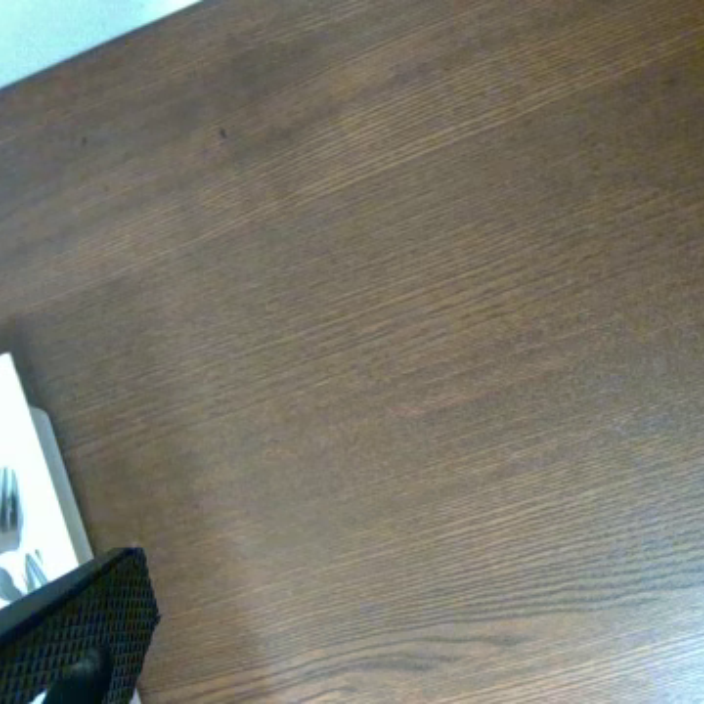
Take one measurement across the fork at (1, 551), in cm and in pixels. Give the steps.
Real size ≈ 7.3 cm
Endpoints: (1, 468), (1, 597)
Size in the image = 597 - 468 = 129 px
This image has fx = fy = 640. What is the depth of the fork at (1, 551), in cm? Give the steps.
Distance from the camera = focal length · real size / size in the image = 640 · 7.3 / 129 = 36.2 cm
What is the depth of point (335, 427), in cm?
36.2
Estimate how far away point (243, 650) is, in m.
0.359
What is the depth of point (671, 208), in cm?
34.6
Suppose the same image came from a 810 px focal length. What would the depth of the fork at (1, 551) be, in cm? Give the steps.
Distance from the camera = focal length · real size / size in the image = 810 · 7.3 / 129 = 45.8 cm
